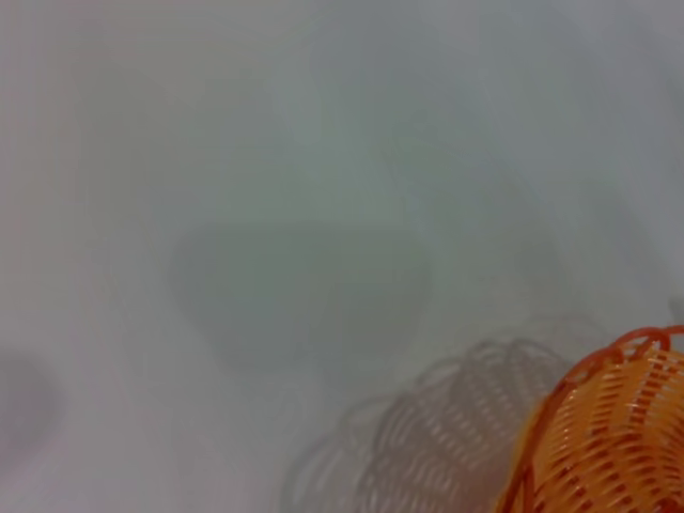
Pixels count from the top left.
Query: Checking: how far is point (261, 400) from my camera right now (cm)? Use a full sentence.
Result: By my estimate, point (261, 400) is 21.4 centimetres from the camera.
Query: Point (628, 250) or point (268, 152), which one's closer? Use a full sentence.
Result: Between point (268, 152) and point (628, 250), the one closer to the camera is point (268, 152).
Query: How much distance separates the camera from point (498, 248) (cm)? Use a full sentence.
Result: The distance between the lens and point (498, 248) is 29.6 centimetres.
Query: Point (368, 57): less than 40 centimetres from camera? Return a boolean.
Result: true
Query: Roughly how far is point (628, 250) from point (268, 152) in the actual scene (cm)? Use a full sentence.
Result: Measured point to point, point (628, 250) and point (268, 152) are 20.1 centimetres apart.
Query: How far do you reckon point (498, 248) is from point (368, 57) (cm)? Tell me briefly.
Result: Straight-line distance, point (498, 248) to point (368, 57): 10.7 centimetres.
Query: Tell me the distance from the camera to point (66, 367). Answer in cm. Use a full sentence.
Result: The estimated depth of point (66, 367) from the camera is 18.8 centimetres.
